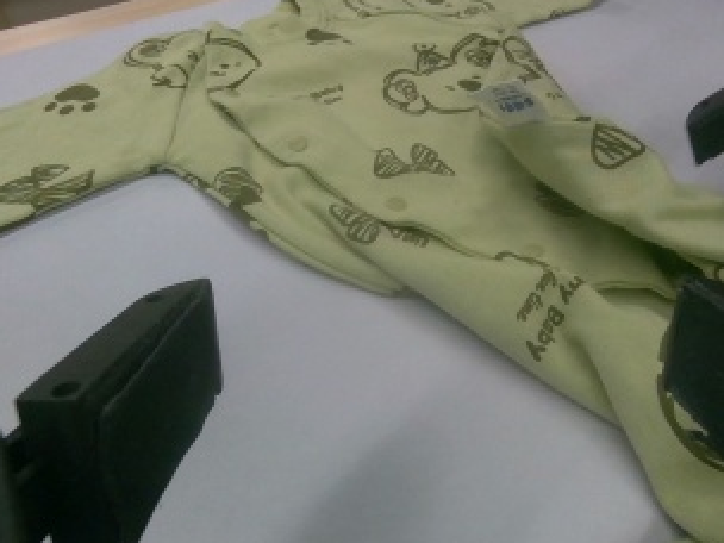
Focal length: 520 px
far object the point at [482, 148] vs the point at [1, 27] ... point at [1, 27]
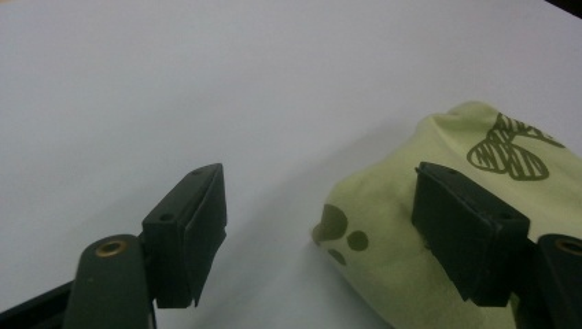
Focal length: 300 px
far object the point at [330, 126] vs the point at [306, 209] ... point at [330, 126]
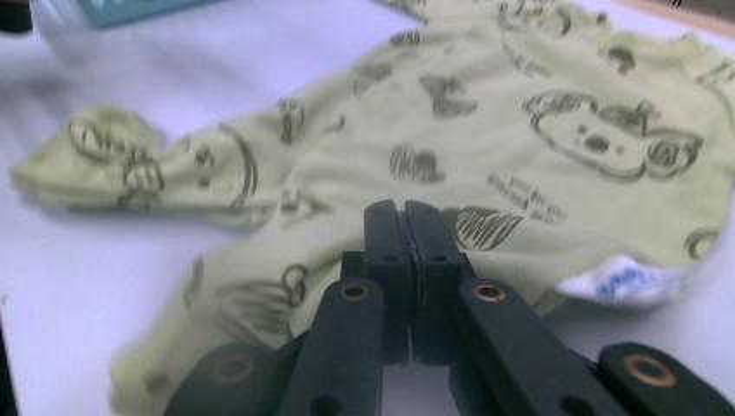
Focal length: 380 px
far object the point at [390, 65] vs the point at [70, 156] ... point at [390, 65]
